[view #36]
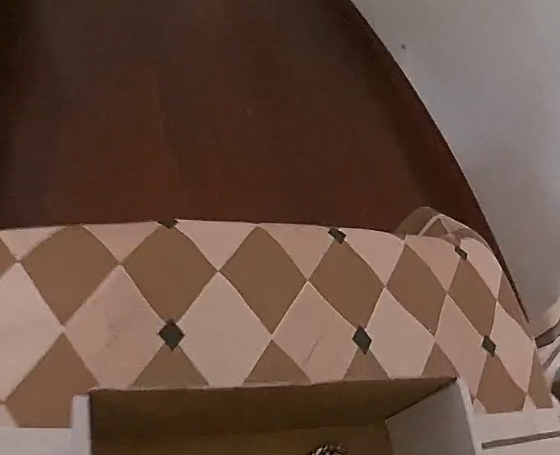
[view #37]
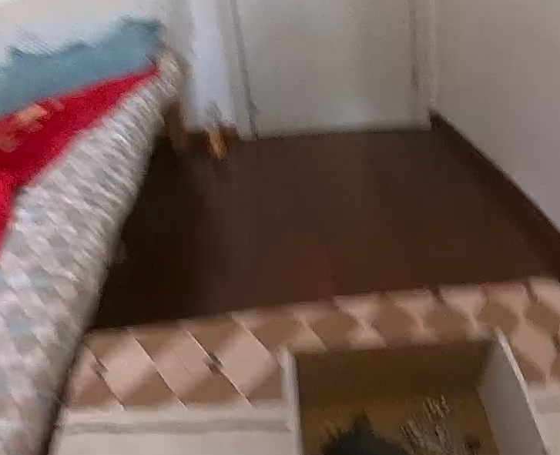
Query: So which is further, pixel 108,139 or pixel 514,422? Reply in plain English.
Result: Looking at pixel 108,139 and pixel 514,422, the one further back is pixel 108,139.
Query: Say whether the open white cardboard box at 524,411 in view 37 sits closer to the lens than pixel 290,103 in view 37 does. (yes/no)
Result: Yes
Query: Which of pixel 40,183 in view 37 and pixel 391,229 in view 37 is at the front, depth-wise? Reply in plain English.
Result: Of pixel 40,183 in view 37 and pixel 391,229 in view 37, the shallower in depth is pixel 40,183 in view 37.
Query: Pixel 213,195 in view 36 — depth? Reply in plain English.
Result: The depth of pixel 213,195 in view 36 is 956 mm.
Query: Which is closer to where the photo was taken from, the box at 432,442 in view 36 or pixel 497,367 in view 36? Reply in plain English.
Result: Comparing how far the box at 432,442 in view 36 and pixel 497,367 in view 36 are from the camera, the nearer is the box at 432,442 in view 36.
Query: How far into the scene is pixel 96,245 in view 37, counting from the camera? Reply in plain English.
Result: Pixel 96,245 in view 37 is at a depth of 714 mm.
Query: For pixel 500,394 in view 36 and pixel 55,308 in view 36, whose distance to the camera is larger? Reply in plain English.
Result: Comparing pixel 500,394 in view 36 with pixel 55,308 in view 36, the object at greater depth is pixel 500,394 in view 36.
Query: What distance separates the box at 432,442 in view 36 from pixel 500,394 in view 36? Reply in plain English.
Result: Straight-line distance, the box at 432,442 in view 36 to pixel 500,394 in view 36: 126 mm.
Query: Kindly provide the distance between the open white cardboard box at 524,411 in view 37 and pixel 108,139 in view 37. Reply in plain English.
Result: Between the open white cardboard box at 524,411 in view 37 and pixel 108,139 in view 37, the distance is 997 mm.
